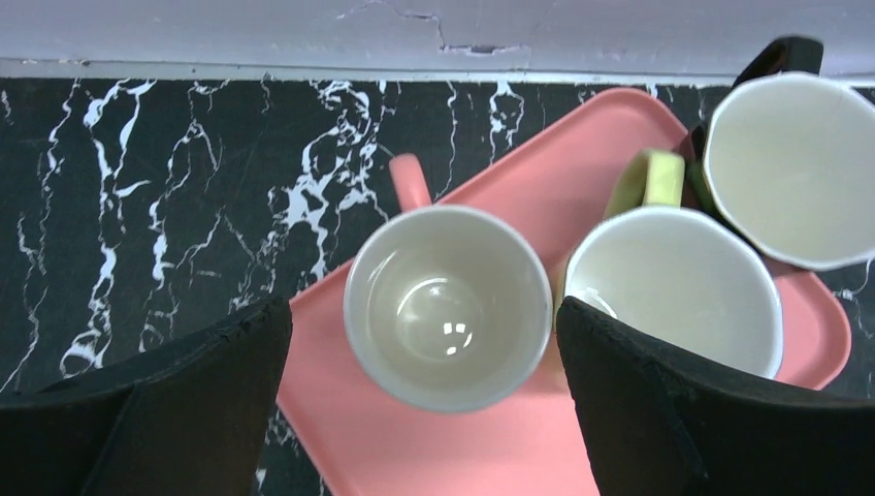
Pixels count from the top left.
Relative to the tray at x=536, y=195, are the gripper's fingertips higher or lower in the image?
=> lower
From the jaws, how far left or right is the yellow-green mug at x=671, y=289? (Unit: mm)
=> right by 105 mm
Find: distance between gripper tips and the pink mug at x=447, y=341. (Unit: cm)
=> approximately 11.0 cm
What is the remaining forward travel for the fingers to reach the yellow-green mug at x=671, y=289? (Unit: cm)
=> approximately 2.6 cm
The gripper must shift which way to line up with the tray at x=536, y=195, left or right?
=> right
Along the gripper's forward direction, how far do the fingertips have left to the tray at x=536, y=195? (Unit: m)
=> approximately 0.132 m
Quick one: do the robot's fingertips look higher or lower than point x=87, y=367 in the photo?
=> higher
